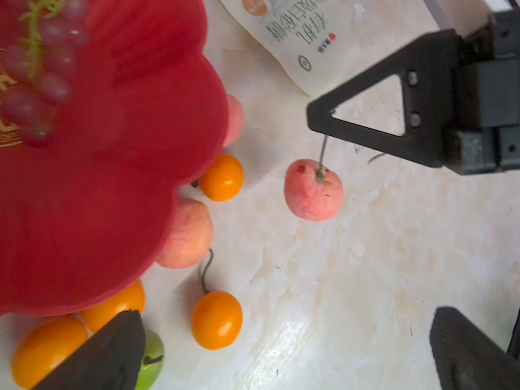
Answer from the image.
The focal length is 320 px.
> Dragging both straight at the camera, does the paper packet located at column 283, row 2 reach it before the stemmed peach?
No.
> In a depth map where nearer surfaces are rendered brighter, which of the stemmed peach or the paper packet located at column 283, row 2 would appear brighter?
The stemmed peach.
